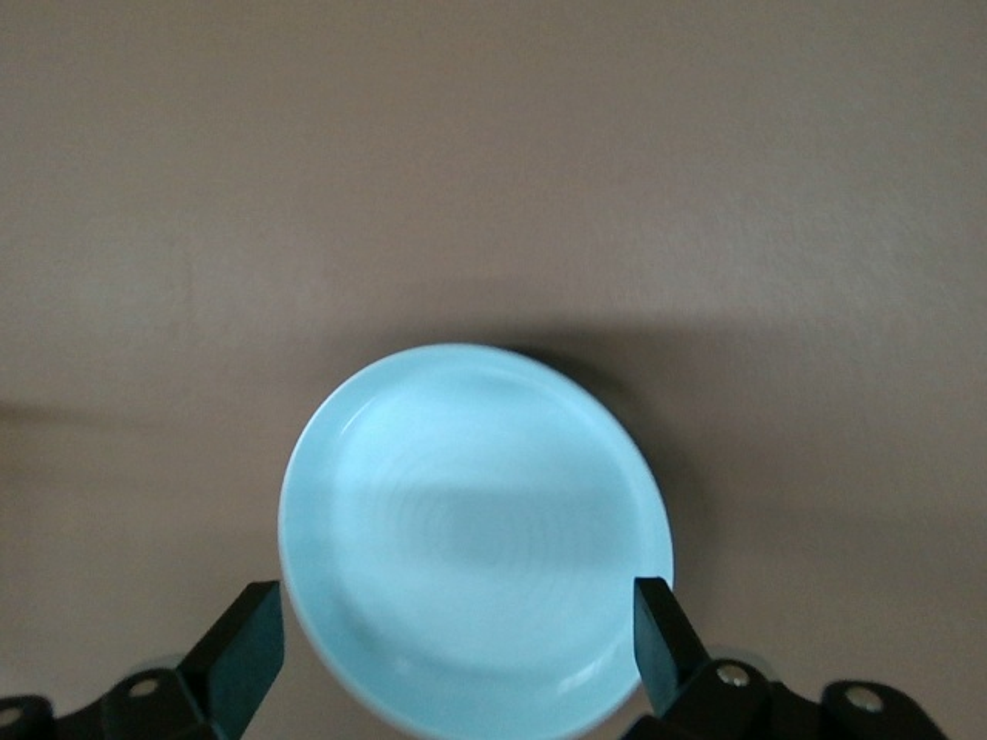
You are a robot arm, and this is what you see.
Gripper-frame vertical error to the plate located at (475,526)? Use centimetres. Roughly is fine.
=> down by 3 cm
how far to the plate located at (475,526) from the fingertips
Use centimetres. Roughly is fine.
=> 12 cm
